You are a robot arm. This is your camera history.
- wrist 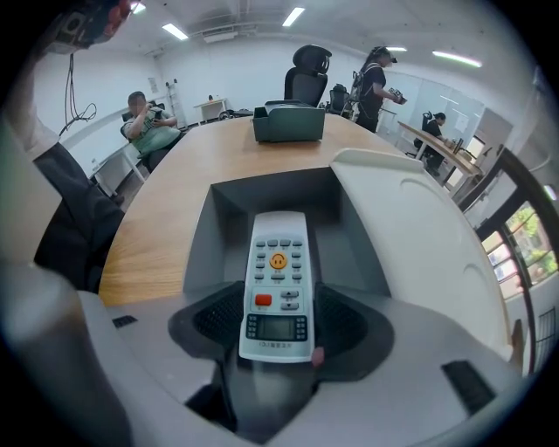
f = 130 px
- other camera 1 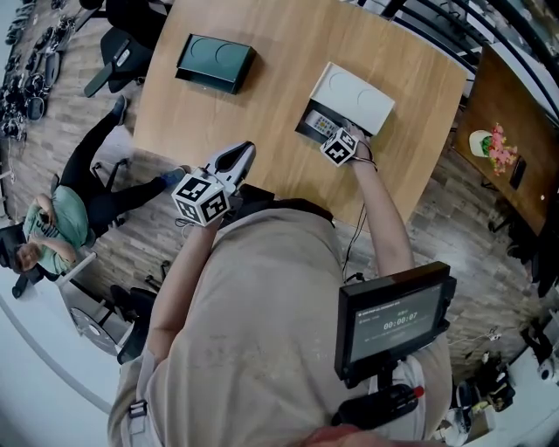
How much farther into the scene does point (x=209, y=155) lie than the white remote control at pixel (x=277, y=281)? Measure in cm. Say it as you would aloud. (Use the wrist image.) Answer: Nineteen centimetres.
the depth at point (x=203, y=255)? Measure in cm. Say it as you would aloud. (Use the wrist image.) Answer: Nine centimetres.
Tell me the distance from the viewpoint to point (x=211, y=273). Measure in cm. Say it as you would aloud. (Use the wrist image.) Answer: Ten centimetres.
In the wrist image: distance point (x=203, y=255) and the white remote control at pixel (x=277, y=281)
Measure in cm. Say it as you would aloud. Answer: Six centimetres.
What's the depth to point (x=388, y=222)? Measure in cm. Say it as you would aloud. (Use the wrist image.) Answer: Seven centimetres.
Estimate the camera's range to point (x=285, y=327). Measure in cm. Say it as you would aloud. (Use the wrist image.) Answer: Eight centimetres.
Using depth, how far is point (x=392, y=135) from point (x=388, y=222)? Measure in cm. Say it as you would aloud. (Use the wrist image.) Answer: Five hundred twenty-one centimetres.
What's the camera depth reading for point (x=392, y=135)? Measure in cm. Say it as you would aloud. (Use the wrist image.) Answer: Two hundred ninety-four centimetres.
